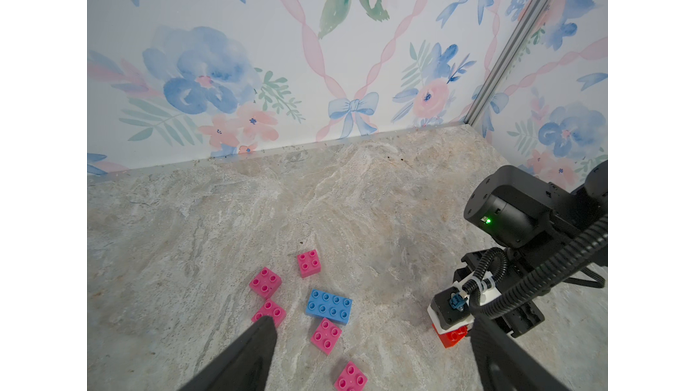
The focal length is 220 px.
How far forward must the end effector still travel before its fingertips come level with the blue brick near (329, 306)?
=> The remaining forward travel before the fingers are even with the blue brick near (329, 306) is 16.1 centimeters.
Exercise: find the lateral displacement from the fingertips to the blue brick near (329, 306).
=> The sideways correction needed to align the end effector with the blue brick near (329, 306) is 6.7 centimeters left.
